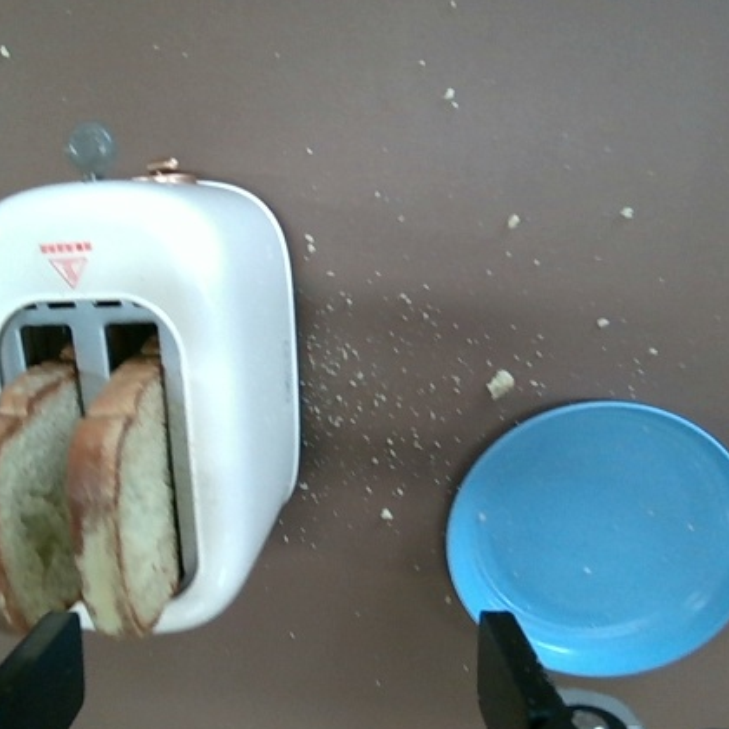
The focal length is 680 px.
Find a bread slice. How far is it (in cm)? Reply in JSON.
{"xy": [9, 511], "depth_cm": 26.7}
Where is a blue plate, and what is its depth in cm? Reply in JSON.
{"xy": [606, 525], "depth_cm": 45.5}
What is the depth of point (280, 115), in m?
0.425
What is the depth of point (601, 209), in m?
0.414
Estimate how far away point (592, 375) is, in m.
0.439
